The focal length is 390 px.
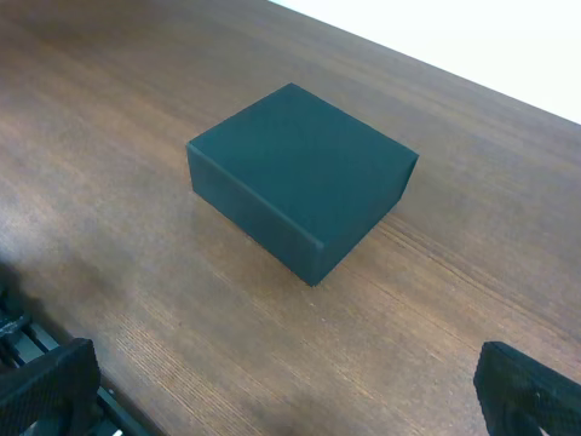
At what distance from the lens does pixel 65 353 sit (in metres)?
0.083

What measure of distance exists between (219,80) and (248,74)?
0.054m

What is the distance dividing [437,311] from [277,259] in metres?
0.186

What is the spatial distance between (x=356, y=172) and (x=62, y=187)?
37.9 cm

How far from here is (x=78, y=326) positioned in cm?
39.7

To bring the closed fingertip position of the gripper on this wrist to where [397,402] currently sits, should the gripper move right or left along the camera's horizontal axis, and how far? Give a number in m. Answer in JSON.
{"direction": "right", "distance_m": 0.102}

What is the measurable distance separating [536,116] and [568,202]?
0.648 ft

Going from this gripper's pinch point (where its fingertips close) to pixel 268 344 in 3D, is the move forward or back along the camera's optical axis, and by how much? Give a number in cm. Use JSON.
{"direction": "forward", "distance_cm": 30.2}

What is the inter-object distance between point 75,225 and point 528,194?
0.601m

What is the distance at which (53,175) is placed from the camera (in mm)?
520

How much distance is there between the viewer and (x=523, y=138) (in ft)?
2.058

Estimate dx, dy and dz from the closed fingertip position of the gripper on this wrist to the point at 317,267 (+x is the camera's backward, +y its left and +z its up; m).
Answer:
(-0.310, -0.029, -0.016)

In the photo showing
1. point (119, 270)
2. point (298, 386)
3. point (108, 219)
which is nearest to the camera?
point (298, 386)

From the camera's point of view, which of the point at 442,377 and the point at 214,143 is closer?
the point at 442,377

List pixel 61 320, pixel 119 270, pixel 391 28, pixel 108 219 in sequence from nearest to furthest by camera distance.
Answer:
pixel 61 320 → pixel 119 270 → pixel 108 219 → pixel 391 28

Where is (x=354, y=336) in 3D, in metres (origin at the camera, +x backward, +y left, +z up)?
(-0.408, -0.066, -0.122)

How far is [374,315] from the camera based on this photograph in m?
0.423

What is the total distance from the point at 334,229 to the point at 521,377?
310 millimetres

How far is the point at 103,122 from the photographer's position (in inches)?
23.19

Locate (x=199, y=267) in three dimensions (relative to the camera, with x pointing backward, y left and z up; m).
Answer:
(-0.448, 0.104, -0.056)

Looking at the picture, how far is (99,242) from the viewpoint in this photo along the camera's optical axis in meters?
0.460

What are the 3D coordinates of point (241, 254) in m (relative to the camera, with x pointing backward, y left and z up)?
(-0.460, 0.057, -0.043)

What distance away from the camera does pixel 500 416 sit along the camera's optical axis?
0.086 metres

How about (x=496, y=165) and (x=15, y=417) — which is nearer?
(x=15, y=417)

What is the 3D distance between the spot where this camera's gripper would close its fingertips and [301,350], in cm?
31.7

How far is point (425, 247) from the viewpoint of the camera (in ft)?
1.583

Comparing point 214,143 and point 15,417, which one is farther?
point 214,143
